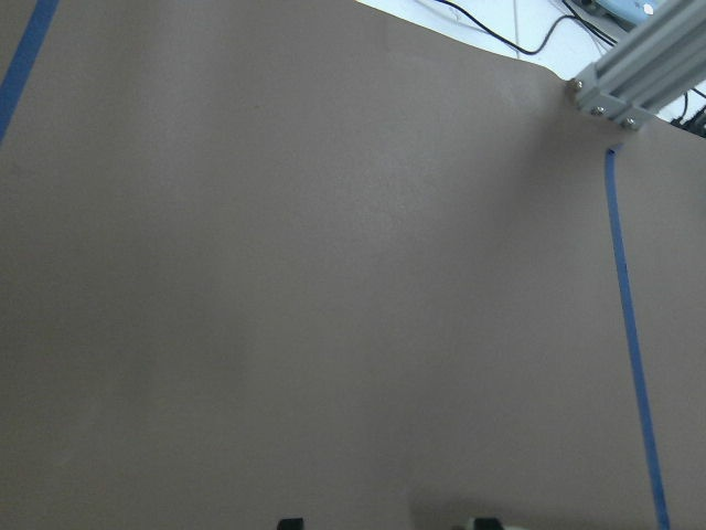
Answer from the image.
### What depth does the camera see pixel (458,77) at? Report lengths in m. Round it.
0.38 m

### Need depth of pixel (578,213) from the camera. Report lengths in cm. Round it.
38 cm

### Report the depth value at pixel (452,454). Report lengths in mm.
274 mm

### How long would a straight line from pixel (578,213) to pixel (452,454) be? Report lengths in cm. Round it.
21 cm

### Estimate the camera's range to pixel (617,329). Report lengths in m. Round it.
0.35 m

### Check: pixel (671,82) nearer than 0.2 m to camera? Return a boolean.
False

